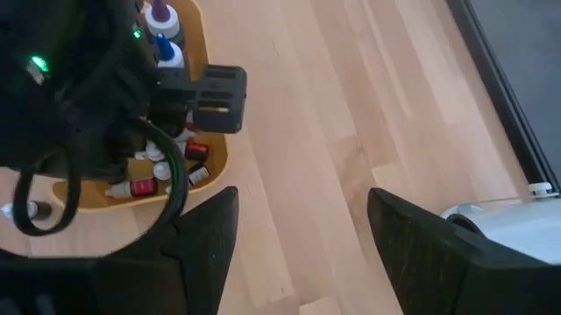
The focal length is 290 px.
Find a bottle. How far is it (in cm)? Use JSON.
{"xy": [138, 188], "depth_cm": 28.6}
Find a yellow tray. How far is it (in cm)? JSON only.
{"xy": [92, 200], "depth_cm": 25.8}
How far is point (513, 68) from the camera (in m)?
0.49
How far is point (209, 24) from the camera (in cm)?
37.1
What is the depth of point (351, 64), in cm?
40.2
